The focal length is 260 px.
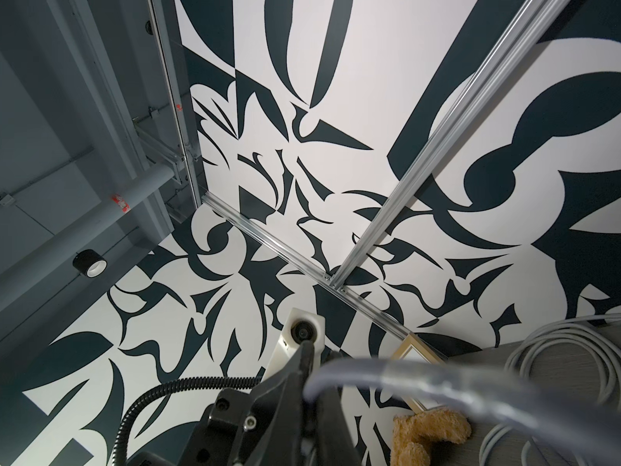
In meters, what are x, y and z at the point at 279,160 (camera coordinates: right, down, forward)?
(-0.073, -0.158, 0.616)

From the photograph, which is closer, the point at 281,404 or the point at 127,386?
the point at 281,404

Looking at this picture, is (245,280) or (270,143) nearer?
(270,143)

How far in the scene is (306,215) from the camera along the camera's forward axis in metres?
0.705

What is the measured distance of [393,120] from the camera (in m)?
0.422

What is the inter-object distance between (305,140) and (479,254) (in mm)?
409

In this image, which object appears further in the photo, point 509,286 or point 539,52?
point 509,286

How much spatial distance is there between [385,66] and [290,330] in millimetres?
365

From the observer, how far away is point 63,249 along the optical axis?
1.784 metres

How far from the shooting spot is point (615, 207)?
352mm

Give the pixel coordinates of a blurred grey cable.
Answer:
(417,379)

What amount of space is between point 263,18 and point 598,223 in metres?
0.579

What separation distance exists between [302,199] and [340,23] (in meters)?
0.360

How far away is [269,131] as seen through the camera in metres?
0.569

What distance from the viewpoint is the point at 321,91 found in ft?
1.477

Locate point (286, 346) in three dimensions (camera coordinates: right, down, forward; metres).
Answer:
(-0.018, 0.077, 0.191)

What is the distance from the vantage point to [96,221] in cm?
192.4

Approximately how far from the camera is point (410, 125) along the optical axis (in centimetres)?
41.4
